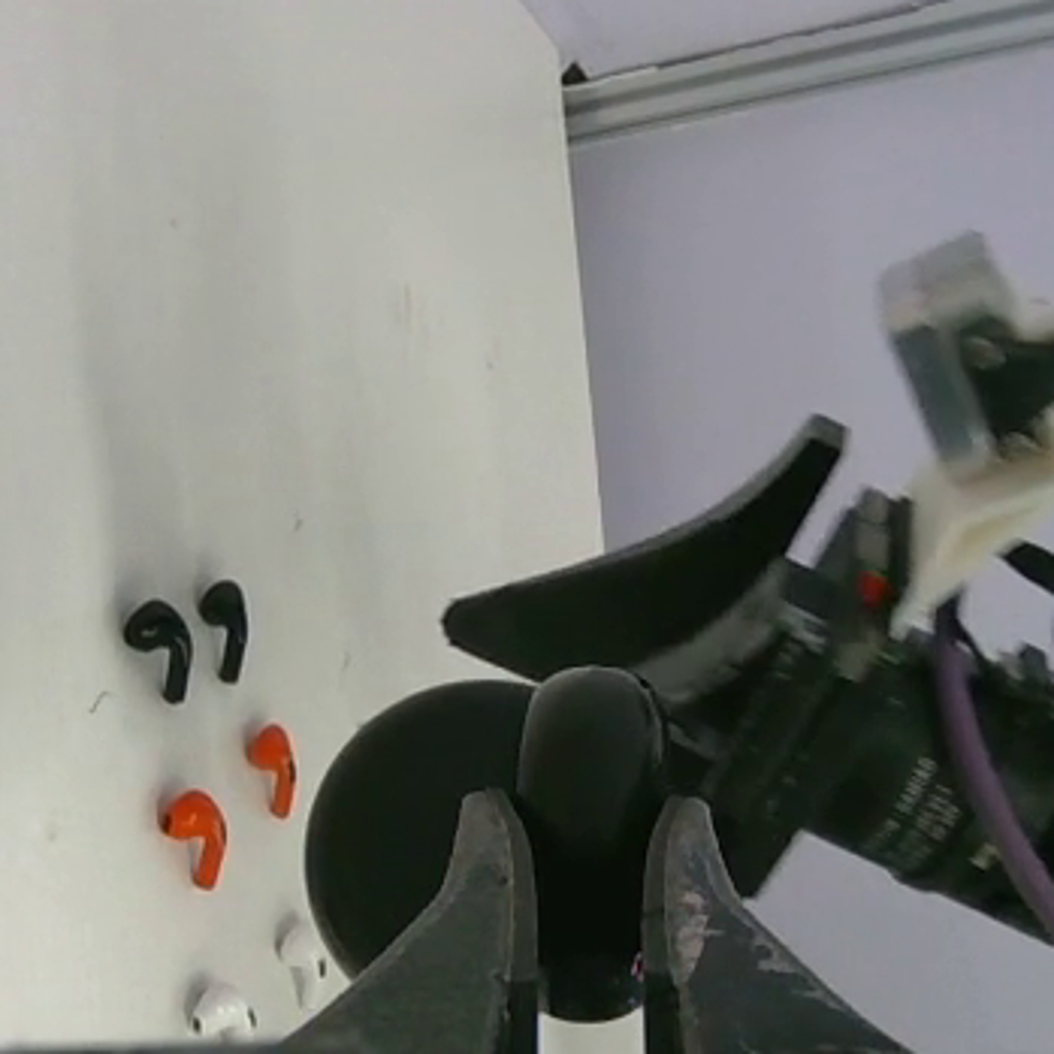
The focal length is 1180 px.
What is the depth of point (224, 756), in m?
0.374
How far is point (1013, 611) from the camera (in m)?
0.782
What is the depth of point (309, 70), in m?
0.459
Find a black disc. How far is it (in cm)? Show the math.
Location: (400, 780)
Edge pixels: (315, 917), (494, 682)
Span in the image = √((494 - 315)² + (917 - 682)²) = 295 px
Actual span ≈ 4.1 cm
Distance from the camera = focal length · actual span / span in the image = 1180 · 4.1 / 295 = 16.4 cm
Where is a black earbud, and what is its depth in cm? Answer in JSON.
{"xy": [152, 629], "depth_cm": 33.5}
